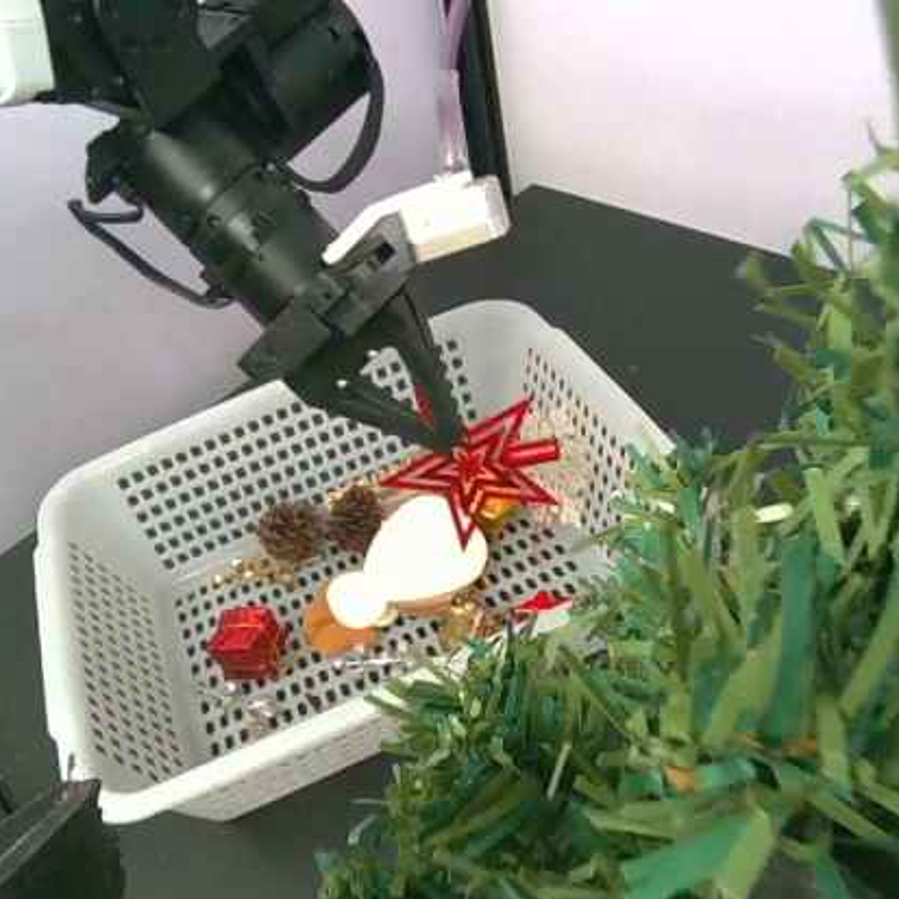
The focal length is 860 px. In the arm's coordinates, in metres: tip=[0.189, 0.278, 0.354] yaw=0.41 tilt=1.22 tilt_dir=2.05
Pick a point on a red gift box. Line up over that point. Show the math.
Red gift box: pixel (247, 647)
Spot straight below the gripper: below the image
Offset right in the image: about -0.164 m
Offset up in the image: about 0.262 m
Image right, in the arm's axes = (cos(yaw), sin(yaw)) = (cos(0.41), sin(0.41)) = (0.917, 0.399)
Image up, in the arm's axes = (-sin(yaw), cos(yaw)) = (-0.399, 0.917)
Move = offset right * image right + offset up * image up = -0.164 * (0.917, 0.399) + 0.262 * (-0.399, 0.917) = (-0.255, 0.175) m
New position = tip + move = (0.189, 0.278) + (-0.255, 0.175) = (-0.066, 0.453) m
Distance to move = sqrt((-0.255)^2 + 0.175^2) = 0.309 m
Lined up already (within 0.02 m)? 0.309 >= 0.02, so no
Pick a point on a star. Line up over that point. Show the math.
Star: pixel (477, 473)
Spot straight below the gripper: below the image
Offset right in the image: about -0.006 m
Offset up in the image: about 0.272 m
Image right, in the arm's axes = (cos(yaw), sin(yaw)) = (cos(0.41), sin(0.41)) = (0.917, 0.399)
Image up, in the arm's axes = (-sin(yaw), cos(yaw)) = (-0.399, 0.917)
Move = offset right * image right + offset up * image up = -0.006 * (0.917, 0.399) + 0.272 * (-0.399, 0.917) = (-0.114, 0.247) m
New position = tip + move = (0.189, 0.278) + (-0.114, 0.247) = (0.075, 0.525) m
Distance to move = sqrt((-0.114)^2 + 0.247^2) = 0.272 m
Lined up already (within 0.02 m)? 0.272 >= 0.02, so no
